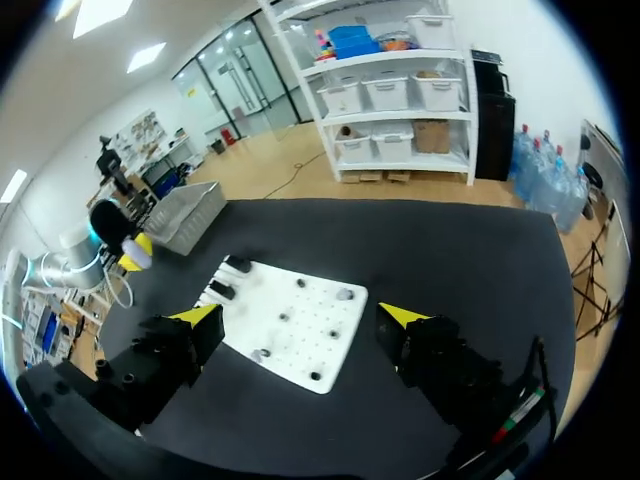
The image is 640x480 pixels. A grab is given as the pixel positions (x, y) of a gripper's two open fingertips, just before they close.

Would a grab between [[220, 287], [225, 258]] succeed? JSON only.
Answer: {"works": false, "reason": "misses"}

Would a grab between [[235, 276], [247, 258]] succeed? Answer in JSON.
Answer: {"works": true}

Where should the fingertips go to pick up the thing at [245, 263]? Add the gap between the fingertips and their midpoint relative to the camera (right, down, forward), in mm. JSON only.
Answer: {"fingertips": [[239, 283], [244, 252]], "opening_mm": 74, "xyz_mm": [-124, 65, 388]}

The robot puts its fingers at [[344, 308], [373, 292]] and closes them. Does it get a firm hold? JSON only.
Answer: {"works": false, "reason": "misses"}

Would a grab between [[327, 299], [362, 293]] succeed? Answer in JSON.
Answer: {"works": true}

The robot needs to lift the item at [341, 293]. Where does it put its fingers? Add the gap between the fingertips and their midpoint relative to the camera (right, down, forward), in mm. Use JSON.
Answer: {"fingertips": [[339, 282], [349, 311]], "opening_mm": 48, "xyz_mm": [52, 87, 281]}

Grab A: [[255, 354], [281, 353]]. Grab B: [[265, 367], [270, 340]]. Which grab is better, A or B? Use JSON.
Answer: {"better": "B", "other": "slips"}

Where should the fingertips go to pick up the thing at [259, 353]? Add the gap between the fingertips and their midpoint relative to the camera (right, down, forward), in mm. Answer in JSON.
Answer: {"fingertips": [[261, 335], [266, 371]], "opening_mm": 58, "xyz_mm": [-62, 170, 262]}

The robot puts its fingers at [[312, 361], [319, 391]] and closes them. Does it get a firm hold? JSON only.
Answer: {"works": true}

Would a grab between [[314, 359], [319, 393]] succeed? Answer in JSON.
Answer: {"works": true}

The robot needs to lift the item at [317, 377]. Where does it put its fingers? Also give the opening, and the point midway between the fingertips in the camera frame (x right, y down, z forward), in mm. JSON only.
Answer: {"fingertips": [[314, 364], [317, 388]], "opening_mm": 33, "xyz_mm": [11, 178, 219]}

